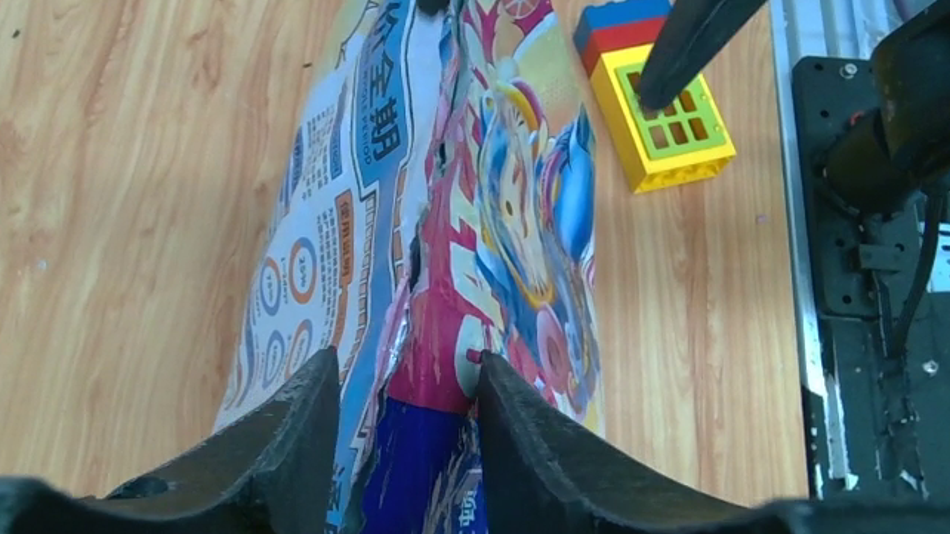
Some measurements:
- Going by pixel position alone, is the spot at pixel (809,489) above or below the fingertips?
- below
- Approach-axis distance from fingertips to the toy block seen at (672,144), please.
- 0.263 metres
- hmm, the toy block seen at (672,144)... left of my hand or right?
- right
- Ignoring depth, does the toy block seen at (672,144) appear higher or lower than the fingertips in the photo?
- higher
